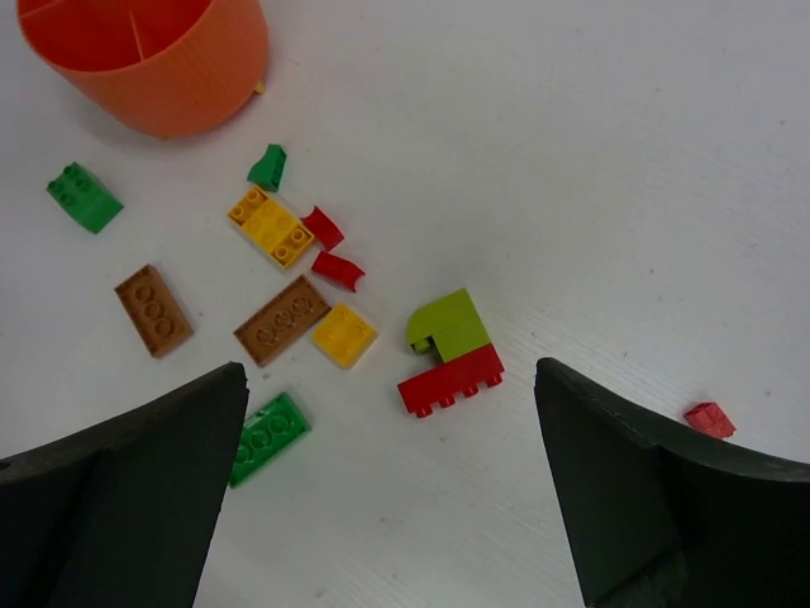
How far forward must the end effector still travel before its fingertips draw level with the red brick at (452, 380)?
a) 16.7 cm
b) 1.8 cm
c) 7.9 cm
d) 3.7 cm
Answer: c
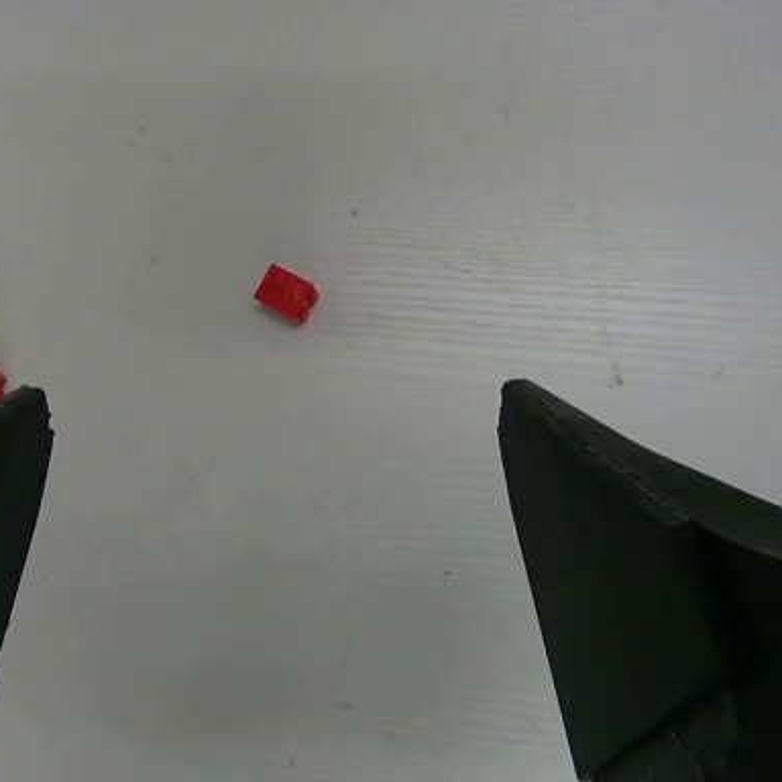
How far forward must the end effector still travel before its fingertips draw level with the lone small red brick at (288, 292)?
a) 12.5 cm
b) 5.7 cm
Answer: a
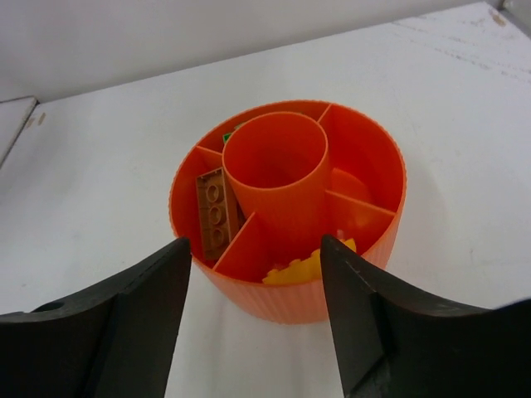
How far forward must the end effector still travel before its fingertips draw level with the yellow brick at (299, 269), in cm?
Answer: 1.1 cm
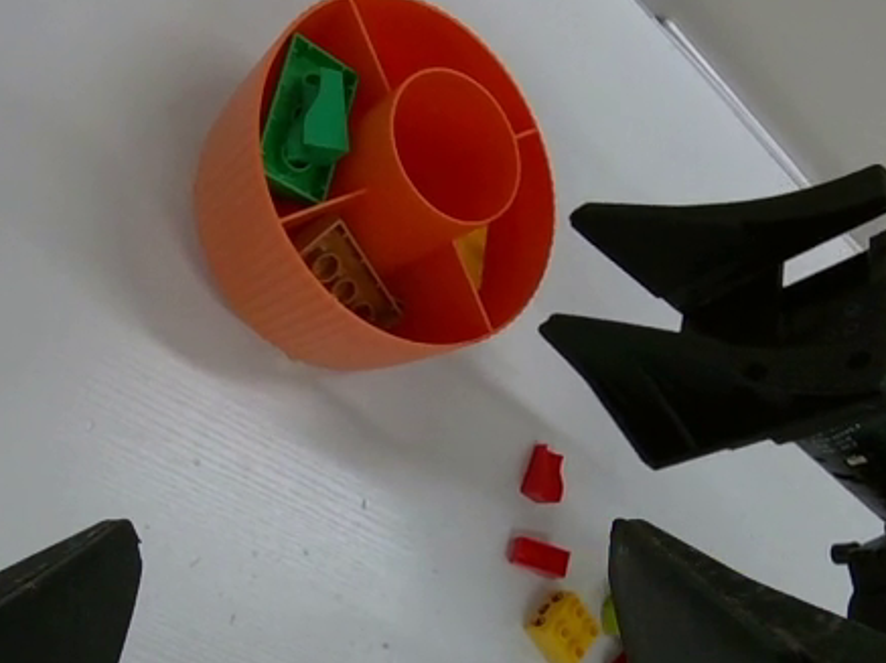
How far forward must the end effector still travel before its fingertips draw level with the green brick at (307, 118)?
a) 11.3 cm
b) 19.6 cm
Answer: b
